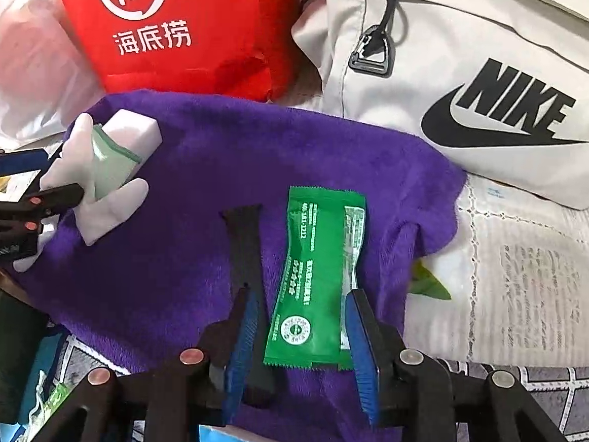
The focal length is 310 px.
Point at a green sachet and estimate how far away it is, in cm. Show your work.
Location: (315, 278)
Opposite edges: (282, 275), (356, 282)
Apparent size = √((356 - 282)² + (282 - 275)²) = 74 px
True size ≈ 4.5 cm
Depth = focal length · true size / apparent size = 310 · 4.5 / 74 = 18.9 cm
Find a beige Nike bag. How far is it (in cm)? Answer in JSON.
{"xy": [487, 60], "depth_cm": 16.4}
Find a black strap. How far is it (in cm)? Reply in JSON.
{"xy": [246, 238], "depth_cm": 21.1}
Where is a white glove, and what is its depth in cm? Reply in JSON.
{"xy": [102, 203], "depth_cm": 19.9}
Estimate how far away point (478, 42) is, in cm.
16.2
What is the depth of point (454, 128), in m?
0.200
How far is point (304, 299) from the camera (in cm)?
17.9
